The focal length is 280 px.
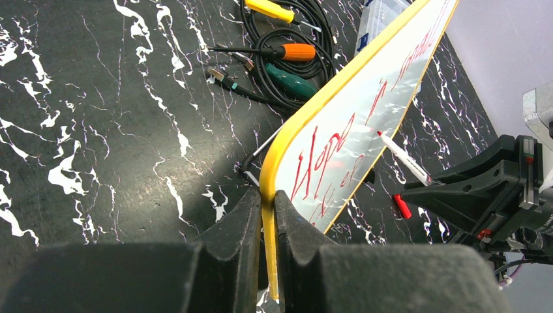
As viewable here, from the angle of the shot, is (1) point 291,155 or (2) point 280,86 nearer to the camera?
(1) point 291,155

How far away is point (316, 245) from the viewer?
7.4 cm

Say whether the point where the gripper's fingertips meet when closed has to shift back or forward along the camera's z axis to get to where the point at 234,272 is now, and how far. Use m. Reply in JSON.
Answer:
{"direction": "back", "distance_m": 0.106}

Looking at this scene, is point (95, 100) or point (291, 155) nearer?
point (291, 155)

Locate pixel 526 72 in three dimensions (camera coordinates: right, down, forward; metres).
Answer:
(0.585, -0.200, 0.638)

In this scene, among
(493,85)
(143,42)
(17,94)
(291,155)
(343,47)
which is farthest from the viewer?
(493,85)

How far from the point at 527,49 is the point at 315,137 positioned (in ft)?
2.51

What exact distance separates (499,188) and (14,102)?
47.3 cm

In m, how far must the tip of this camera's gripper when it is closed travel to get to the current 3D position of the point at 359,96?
0.09

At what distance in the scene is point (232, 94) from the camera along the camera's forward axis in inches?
15.47

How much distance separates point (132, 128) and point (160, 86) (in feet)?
0.21

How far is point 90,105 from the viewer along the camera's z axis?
12.22 inches

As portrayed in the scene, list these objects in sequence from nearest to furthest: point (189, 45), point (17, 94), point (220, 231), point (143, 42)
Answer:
1. point (220, 231)
2. point (17, 94)
3. point (143, 42)
4. point (189, 45)

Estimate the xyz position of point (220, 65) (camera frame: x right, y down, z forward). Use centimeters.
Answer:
(-7.2, -13.2, 39.5)

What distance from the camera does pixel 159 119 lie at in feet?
1.12

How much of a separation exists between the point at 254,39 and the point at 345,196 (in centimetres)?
26.5

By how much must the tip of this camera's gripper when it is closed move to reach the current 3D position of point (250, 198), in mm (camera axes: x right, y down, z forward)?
(-6, -1, -29)

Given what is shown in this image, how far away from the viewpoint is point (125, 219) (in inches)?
11.83

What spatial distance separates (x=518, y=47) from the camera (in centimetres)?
63.4

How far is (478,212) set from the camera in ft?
0.94

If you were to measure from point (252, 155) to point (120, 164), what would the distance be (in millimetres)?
158

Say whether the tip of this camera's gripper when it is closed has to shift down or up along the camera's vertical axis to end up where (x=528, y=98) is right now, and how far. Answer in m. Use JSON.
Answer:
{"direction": "up", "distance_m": 0.066}

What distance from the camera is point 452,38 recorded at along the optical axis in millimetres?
727

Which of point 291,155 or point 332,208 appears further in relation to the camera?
point 332,208

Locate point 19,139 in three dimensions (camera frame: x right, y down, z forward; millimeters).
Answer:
(-250, -19, 275)

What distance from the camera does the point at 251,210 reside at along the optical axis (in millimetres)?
106

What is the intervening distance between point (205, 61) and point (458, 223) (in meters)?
0.37
